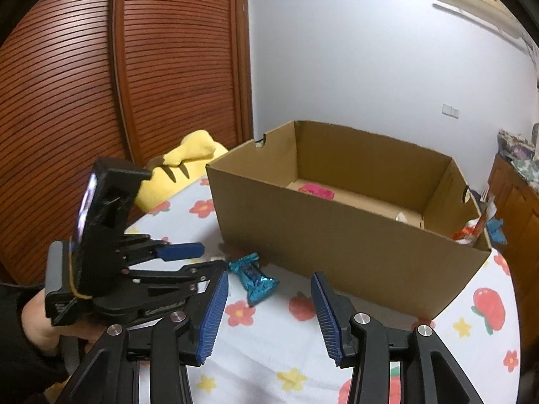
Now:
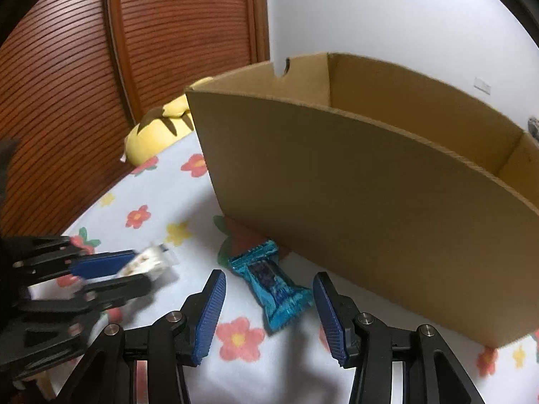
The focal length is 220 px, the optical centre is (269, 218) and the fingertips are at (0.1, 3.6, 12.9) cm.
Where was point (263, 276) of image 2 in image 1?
[248, 271]
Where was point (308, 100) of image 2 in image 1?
[280, 163]
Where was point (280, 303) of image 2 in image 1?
[257, 286]
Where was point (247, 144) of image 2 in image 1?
[242, 200]
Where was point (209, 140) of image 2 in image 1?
[219, 196]
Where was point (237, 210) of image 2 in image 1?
[233, 238]
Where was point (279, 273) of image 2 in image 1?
[258, 270]
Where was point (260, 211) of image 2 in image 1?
[248, 237]
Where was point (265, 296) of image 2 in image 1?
[249, 282]
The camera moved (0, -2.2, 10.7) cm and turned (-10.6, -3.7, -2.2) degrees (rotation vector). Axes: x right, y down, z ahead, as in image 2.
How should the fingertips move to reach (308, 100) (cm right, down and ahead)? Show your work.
In image 1: (280, 163)
Lens distortion: too large to triangulate
Depth by eye ≈ 23.3 cm
Right of the camera ≈ 4.7 cm
Down from the camera ≈ -14.2 cm
Offset = (right, down, depth) - fingertips = (4.7, -14.2, 23.3) - (0.1, 3.6, 12.9) = (4.6, -17.8, 10.4) cm
Between the fingers? no
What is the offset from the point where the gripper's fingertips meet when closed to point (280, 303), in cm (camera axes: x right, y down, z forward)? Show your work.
In image 1: (257, 286)
Lens distortion: small
Without the rotation = (257, 286) rotated by (10.6, 3.7, 2.2) degrees = (270, 243)
Parallax in y = 243 - 303 = -60 px
Pixels from centre = 243 - 218 = 25 px
Depth = (focal length * move down - pixels from centre * move ahead) / parallax = (220 * (-2.2) - 25 * 10.7) / (-60) = (-484 - 267.5) / (-60) = -751.5 / (-60) = 12.5 cm
Right of the camera ≈ 0.7 cm
Down from the camera ≈ 5.1 cm
Offset = (right, down, depth) - fingertips = (0.7, 5.1, 12.5) - (0.1, 3.6, 12.9) = (0.6, 1.5, -0.4) cm
Between the fingers? maybe
